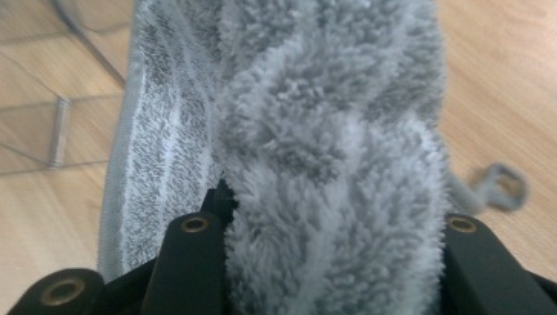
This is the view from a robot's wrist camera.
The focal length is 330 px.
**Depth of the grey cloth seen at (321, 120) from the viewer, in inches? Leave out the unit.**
2.7

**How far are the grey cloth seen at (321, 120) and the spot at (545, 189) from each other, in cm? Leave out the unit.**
17.4

